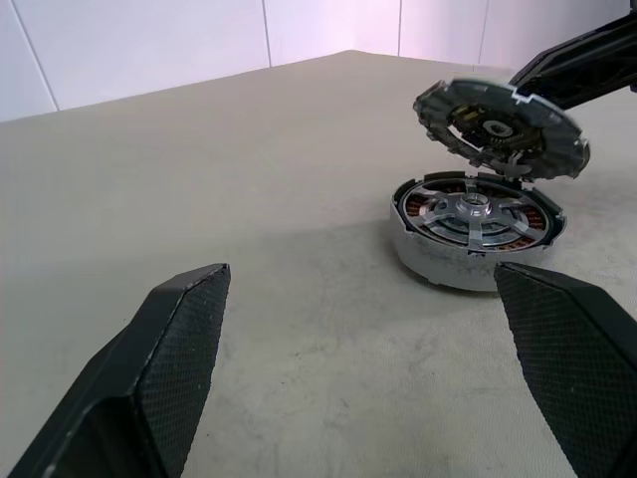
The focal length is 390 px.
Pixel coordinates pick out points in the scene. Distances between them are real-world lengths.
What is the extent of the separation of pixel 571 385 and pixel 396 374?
8.7 centimetres

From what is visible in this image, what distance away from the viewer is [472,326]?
0.567 ft

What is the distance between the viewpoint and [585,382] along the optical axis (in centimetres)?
6.9

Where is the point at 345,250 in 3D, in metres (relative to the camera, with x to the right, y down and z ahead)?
(0.015, 0.005, 0.226)

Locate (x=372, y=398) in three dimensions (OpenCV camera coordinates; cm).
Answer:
(2.0, 5.9, 14.5)

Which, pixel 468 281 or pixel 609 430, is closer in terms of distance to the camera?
pixel 609 430

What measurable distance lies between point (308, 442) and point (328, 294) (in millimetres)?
76

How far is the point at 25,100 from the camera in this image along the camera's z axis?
1.812ft

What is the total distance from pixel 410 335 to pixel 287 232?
10.6 centimetres

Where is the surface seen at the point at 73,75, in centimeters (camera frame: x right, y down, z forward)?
(-36.6, -24.8, 57.4)

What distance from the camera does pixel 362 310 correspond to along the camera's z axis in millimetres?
185

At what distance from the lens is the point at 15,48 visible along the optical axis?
523 millimetres

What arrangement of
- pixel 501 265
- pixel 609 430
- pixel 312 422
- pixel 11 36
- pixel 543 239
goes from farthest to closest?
pixel 11 36 > pixel 543 239 > pixel 312 422 > pixel 501 265 > pixel 609 430

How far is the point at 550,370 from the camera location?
3.09 inches

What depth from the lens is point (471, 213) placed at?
0.673 ft

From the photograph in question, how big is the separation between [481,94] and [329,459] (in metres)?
0.157

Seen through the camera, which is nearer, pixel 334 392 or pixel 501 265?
pixel 501 265

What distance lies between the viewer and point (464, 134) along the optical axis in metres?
0.205

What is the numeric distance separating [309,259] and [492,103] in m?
0.119

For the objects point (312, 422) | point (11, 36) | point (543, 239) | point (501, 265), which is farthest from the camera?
point (11, 36)

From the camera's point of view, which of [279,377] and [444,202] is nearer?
[279,377]

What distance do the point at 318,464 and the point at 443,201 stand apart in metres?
0.149

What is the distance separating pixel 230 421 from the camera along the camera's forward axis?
0.464ft
